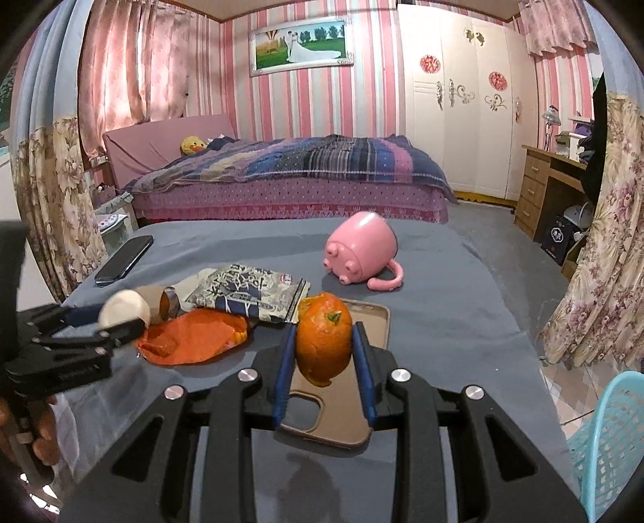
What's the z-distance of the blue-grey cloth located at (435, 290) from the camera?
11.1 inches.
What's the z-distance of point (193, 197) from the camera?
51.8 inches.
What's the z-distance of the orange peel located at (195, 338) from the camera?
8.3 inches.
What's the z-distance of the black phone located at (125, 260) from the camera?
14.2 inches.
What's the z-distance of the pink pig mug located at (360, 252) from the camera?
11.0 inches.
What's the z-distance of the snack packet located at (254, 292) from the camera?
9.8 inches.
When you look at this photo, can you tell me which of the two, point (436, 122) or the phone case located at (342, 427), is positioned farther away from the camera that took it?
Point (436, 122).
